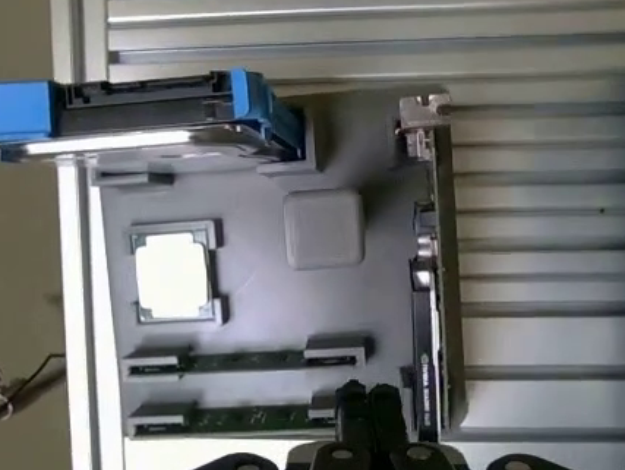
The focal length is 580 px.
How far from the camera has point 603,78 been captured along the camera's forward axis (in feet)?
1.093

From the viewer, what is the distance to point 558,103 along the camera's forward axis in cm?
33.7

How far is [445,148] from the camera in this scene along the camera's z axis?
1.106 feet

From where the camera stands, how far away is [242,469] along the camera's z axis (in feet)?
0.342

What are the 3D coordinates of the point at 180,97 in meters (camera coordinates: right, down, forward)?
(-0.045, -0.047, 0.201)

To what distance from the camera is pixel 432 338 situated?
0.271 metres

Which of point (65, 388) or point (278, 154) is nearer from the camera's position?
point (278, 154)

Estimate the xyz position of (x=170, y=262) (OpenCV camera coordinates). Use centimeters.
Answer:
(-8.4, 1.7, 34.2)

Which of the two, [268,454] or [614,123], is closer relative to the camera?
[614,123]

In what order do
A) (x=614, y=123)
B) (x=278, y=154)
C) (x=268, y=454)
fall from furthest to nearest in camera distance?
(x=268, y=454)
(x=614, y=123)
(x=278, y=154)

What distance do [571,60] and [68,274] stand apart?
0.336 m

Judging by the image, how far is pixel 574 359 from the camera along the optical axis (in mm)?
345

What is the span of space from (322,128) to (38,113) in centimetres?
17.4

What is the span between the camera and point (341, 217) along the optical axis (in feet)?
0.680

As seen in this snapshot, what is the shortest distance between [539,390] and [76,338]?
0.965 feet

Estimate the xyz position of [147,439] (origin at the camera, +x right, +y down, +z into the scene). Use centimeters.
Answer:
(-9.9, 12.3, 34.3)

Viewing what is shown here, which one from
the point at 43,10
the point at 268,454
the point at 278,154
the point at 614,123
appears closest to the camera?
the point at 278,154

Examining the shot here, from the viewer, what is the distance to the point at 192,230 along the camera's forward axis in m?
0.343

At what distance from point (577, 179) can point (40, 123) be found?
0.941 ft

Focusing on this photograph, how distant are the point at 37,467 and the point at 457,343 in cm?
128.7

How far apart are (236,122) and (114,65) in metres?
0.202

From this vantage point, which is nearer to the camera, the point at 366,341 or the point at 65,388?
the point at 366,341

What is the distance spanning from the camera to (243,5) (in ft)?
1.164
